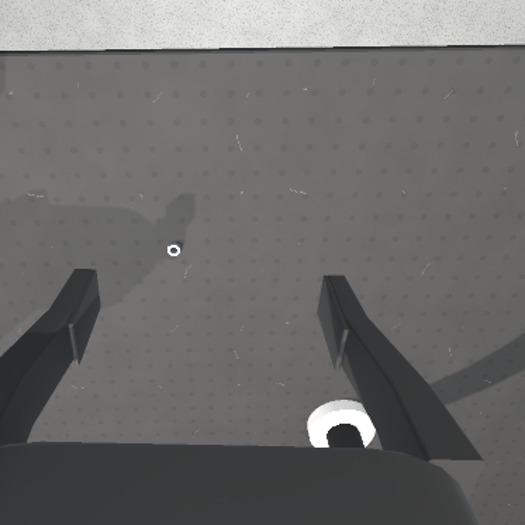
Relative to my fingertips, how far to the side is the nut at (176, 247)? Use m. 0.04 m to the left
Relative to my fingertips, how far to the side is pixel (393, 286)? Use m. 0.21 m to the right
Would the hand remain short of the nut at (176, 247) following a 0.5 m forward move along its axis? no
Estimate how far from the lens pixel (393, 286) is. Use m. 0.52 m
